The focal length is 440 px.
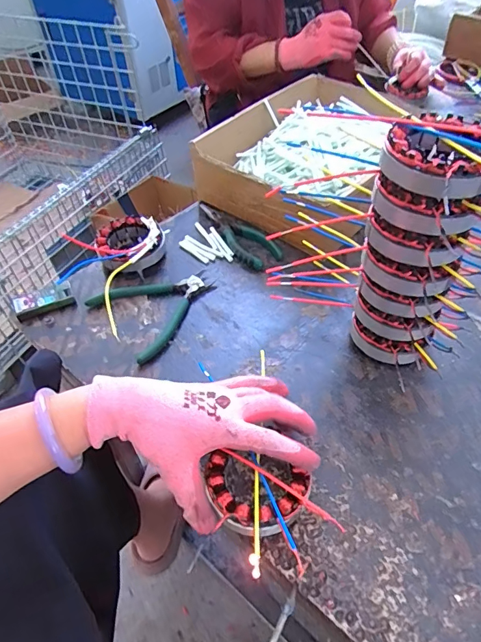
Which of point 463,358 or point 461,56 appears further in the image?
point 461,56

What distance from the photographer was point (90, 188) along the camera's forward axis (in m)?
1.203

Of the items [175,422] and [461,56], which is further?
[461,56]

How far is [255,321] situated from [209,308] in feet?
0.191

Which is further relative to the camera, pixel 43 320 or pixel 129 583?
pixel 129 583

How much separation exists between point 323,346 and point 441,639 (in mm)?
278

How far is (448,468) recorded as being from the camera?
38.3 cm

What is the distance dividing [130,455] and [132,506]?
125 millimetres

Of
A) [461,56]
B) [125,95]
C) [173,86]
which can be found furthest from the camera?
[173,86]

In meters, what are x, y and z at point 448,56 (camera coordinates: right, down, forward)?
(0.486, -0.615, 1.025)

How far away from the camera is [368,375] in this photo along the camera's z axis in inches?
17.96

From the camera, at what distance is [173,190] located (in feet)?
4.147

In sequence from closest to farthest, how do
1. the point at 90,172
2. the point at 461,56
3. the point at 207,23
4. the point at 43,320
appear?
the point at 43,320
the point at 207,23
the point at 461,56
the point at 90,172

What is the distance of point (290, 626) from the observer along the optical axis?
633 mm

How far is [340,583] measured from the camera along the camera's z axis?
0.325 meters

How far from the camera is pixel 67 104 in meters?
1.508

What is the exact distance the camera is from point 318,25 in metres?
0.848

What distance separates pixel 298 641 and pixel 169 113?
2.070 m

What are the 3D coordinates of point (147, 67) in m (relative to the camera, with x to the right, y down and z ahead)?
(-0.390, -1.061, 1.890)

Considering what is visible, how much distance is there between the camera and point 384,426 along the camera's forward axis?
415 mm

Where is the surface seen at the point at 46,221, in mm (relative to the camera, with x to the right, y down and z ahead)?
(-459, -234, 1063)

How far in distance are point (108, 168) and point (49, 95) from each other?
1.602 feet

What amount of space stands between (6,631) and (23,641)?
1.5 centimetres
